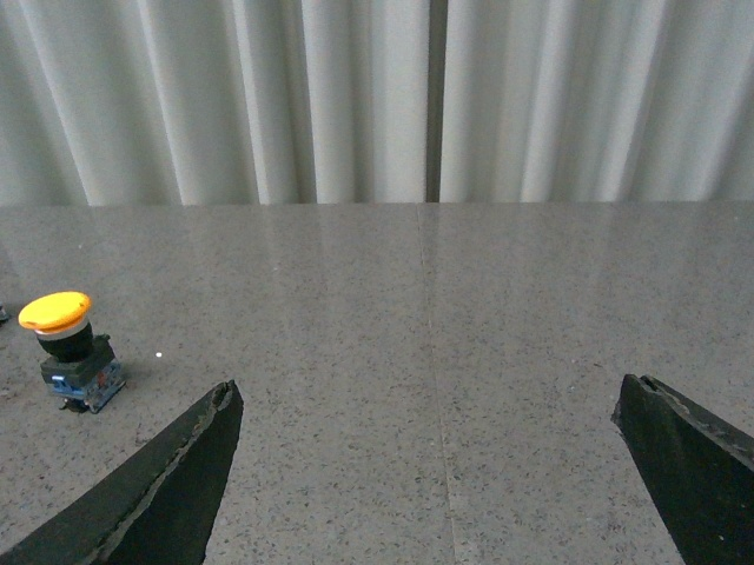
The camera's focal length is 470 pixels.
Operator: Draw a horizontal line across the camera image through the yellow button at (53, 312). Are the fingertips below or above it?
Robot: Below.
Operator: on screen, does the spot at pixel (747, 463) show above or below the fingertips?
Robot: Below.
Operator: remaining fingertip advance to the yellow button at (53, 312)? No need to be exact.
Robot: Approximately 16 cm.
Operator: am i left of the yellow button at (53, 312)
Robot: No.
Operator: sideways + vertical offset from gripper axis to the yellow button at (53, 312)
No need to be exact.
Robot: 21 cm to the left and 8 cm down.
